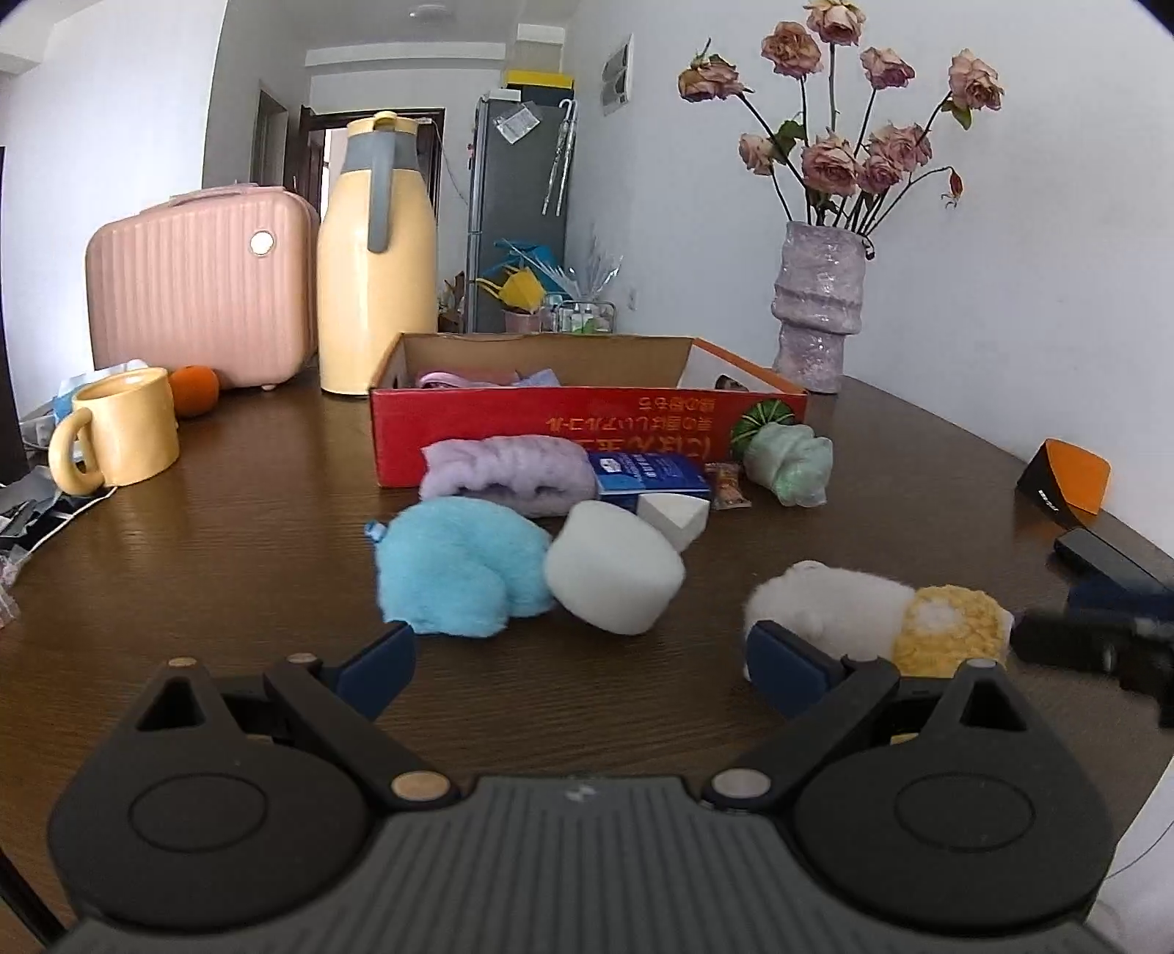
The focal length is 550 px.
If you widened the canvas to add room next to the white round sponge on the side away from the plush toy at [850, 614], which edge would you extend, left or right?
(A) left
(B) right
(A)
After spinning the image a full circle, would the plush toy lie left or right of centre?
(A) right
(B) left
(A)
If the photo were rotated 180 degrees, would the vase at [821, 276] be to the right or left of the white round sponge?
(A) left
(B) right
(A)
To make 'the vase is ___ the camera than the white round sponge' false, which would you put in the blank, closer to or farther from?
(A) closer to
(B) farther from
(A)
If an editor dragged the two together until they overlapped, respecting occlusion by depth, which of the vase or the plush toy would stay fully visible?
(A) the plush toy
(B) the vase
(A)
